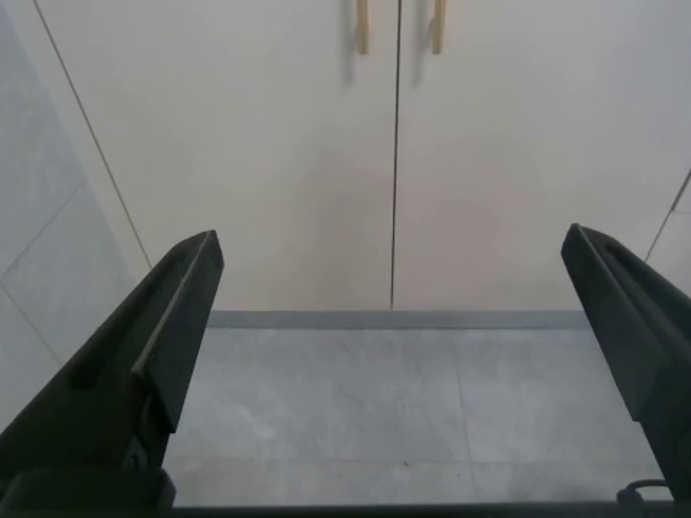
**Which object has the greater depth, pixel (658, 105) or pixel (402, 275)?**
Pixel (402, 275)

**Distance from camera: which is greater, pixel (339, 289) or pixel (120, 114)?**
Pixel (339, 289)

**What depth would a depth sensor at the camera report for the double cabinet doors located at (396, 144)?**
0.636 m

